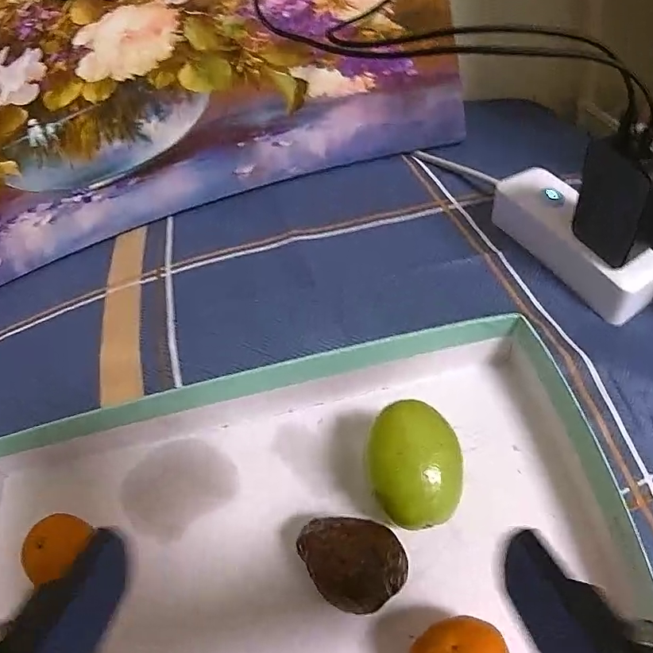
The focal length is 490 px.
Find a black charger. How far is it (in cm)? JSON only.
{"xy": [627, 199], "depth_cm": 18.6}
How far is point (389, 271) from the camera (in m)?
0.276
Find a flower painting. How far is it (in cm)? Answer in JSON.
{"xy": [107, 90], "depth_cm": 27.0}
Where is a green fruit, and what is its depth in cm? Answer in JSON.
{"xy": [412, 465], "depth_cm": 17.0}
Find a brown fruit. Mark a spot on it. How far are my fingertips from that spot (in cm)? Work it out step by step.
Where the fingertips would meet: pixel (315, 531), depth ≈ 12.9 cm
Brown fruit: pixel (353, 566), depth ≈ 15.7 cm
Ahead = object depth − fingertip depth = 15.7 − 12.9 = 2.8 cm
Right of the fingertips ≈ 1.3 cm
Down from the fingertips ≈ 2.0 cm
Straight-line distance = √(ahead² + right² + down²) = √(2.8² + 1.3² + 2.0²) = 3.7 cm
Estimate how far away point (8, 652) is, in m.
0.059
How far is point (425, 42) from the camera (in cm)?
28.7
